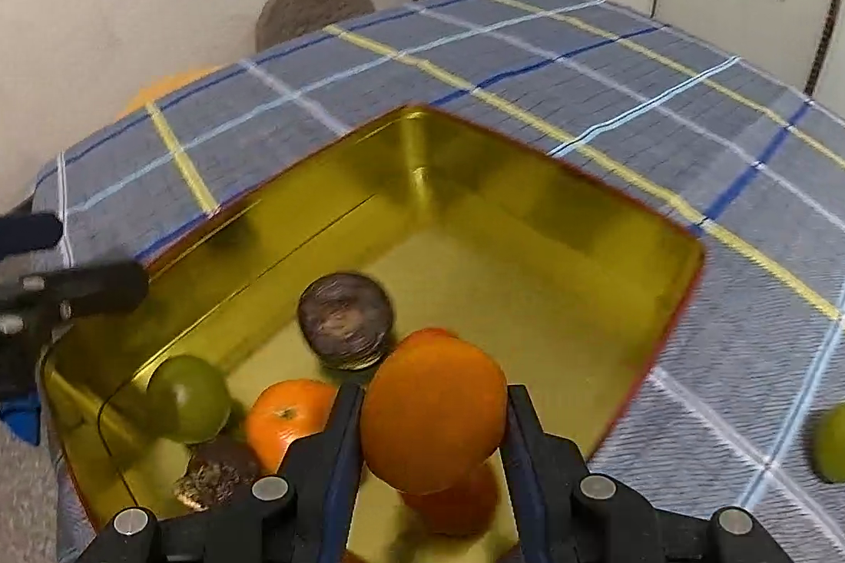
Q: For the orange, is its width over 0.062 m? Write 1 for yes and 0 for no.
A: 0
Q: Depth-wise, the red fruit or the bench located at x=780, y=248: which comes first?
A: the red fruit
